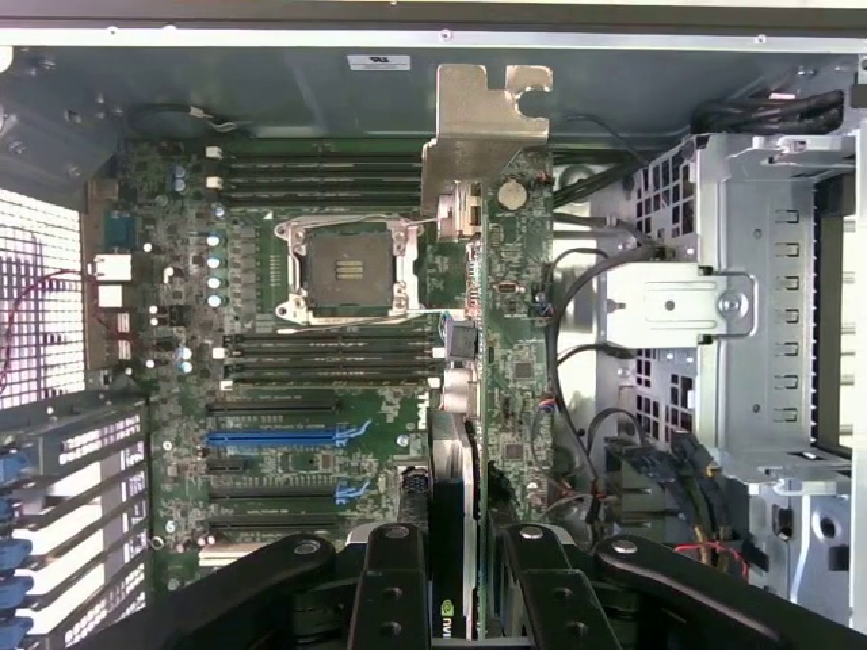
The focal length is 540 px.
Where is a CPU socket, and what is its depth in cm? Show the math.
Position in the image: (350, 263)
Endpoints: (289, 270), (412, 270)
Size in the image = 412 - 289 = 123 px
True size ~ 8.5 cm
Distance = focal length * true size / size in the image = 540 * 8.5 / 123 = 37.3 cm
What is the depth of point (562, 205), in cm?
38.7
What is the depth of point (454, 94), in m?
0.12
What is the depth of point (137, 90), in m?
0.28
